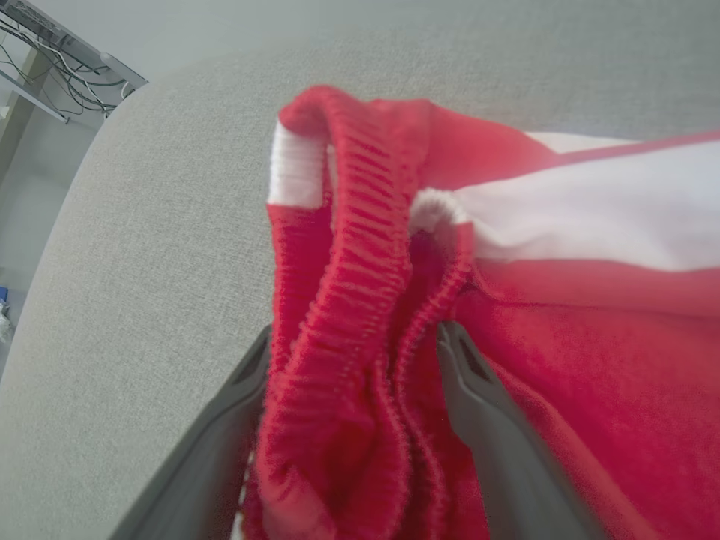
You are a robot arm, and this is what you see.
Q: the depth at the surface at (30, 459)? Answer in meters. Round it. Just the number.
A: 0.27
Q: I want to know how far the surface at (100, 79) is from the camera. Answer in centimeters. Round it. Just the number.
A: 108
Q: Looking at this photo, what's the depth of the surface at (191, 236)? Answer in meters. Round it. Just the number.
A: 0.25
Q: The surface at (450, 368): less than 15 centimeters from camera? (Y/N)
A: Y
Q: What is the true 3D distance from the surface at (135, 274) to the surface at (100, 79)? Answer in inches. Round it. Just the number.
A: 47
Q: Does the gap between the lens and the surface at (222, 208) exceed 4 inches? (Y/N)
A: Y
